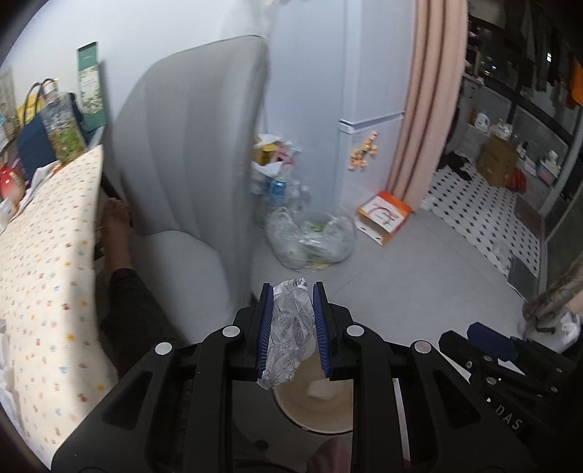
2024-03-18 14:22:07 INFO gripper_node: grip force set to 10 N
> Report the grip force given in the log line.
The grip force was set to 10 N.
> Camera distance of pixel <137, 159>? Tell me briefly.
Roughly 0.435 metres from the viewpoint.
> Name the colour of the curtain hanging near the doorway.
The curtain is a dusty pink.
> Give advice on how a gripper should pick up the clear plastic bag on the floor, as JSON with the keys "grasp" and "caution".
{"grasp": "pinch a gathered fold near the top of the bag", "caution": "lift slowly, as the thin plastic may slip or tear"}
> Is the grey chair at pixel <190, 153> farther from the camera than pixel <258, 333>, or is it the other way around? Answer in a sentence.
That would be the grey chair at pixel <190, 153>.
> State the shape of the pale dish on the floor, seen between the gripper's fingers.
The dish is round.
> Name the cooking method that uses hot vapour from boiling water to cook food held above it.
Steaming
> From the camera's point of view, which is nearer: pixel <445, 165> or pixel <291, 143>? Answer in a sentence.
That's pixel <291, 143>.
